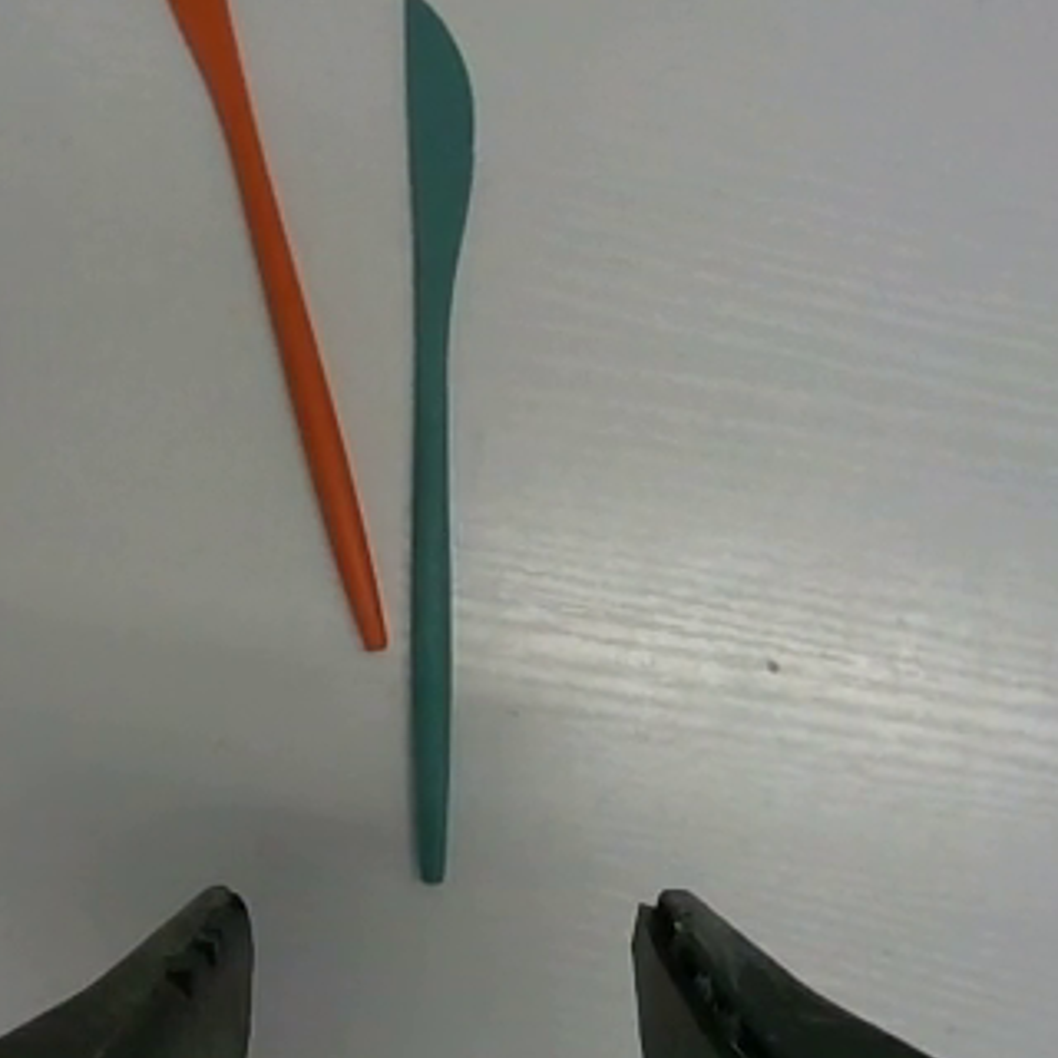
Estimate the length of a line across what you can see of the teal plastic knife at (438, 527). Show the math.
Actual size ≈ 18.3 cm
Edges: (438, 14), (438, 881)
Size in the image = 881 - 14 = 867 px
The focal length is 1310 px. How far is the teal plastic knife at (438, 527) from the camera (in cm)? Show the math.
Depth = focal length · actual size / size in the image = 1310 · 18.3 / 867 = 27.7 cm
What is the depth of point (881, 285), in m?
0.273
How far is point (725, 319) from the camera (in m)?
0.273
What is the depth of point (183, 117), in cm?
27.4
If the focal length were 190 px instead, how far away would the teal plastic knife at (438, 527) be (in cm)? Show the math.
Depth = focal length · actual size / size in the image = 190 · 18.3 / 867 = 4.0 cm
